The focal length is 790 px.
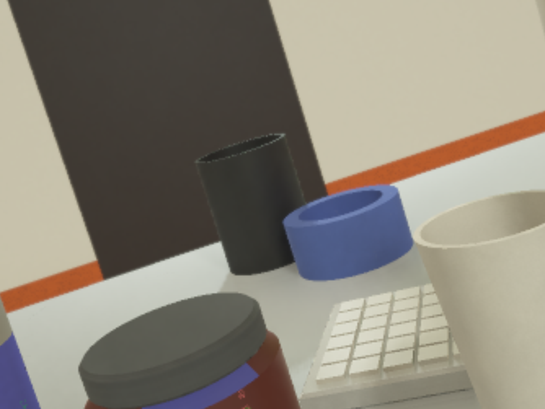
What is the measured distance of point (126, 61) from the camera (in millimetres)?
2262

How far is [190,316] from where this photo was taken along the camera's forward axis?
0.35m

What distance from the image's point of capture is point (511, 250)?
296mm

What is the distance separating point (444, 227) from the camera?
35.3cm

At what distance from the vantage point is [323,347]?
0.49 m

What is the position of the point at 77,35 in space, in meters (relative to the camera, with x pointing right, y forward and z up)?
(-0.559, 2.230, 0.486)

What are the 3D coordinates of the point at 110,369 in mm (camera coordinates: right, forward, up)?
(-64, 318, -65)

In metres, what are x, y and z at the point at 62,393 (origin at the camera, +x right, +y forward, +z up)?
(-0.154, 0.592, -0.138)

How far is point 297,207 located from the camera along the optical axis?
74.1cm

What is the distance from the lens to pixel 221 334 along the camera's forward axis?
1.040 feet

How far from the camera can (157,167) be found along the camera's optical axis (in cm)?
232.4

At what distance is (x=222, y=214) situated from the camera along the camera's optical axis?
0.73 meters
